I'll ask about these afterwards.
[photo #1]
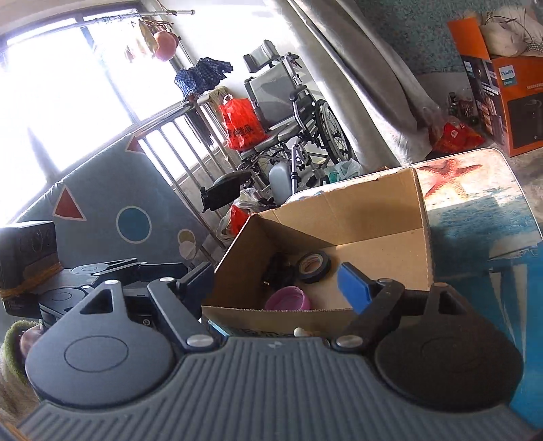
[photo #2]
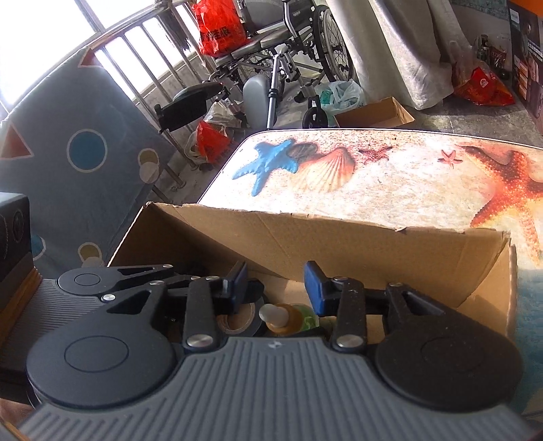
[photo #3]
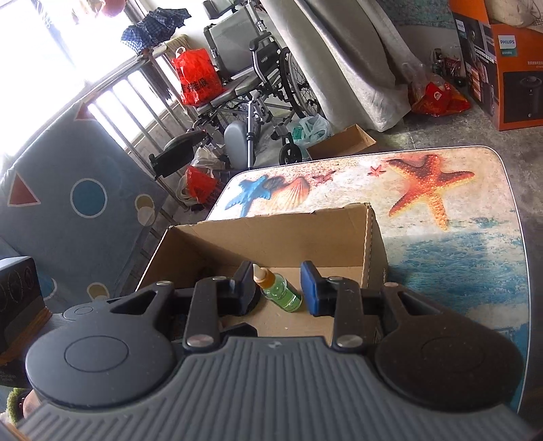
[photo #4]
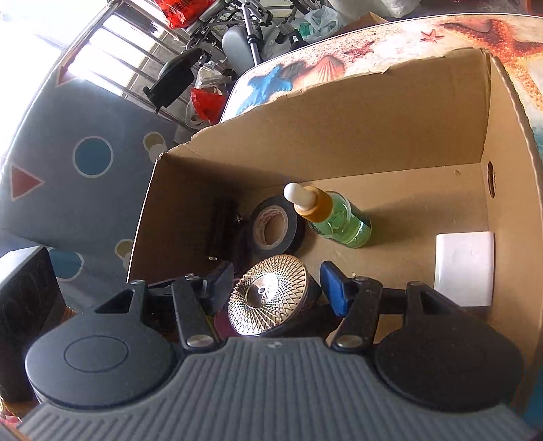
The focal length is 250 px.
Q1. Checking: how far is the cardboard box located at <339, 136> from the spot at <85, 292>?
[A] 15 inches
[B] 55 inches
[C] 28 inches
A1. [B]

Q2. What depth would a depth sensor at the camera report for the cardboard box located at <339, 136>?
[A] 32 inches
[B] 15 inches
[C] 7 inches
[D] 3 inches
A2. [C]

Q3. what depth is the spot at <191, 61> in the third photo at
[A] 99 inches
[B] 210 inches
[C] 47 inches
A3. [C]

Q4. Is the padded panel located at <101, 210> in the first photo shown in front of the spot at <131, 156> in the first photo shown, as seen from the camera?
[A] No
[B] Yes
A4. [B]

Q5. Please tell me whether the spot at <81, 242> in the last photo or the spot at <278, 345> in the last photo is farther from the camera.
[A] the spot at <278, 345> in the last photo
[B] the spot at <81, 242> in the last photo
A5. [B]

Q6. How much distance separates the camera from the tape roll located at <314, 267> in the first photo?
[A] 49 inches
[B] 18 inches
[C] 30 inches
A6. [B]

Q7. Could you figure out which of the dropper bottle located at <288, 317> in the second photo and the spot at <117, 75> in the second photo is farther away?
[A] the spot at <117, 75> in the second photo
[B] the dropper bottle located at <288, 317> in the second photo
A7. [A]

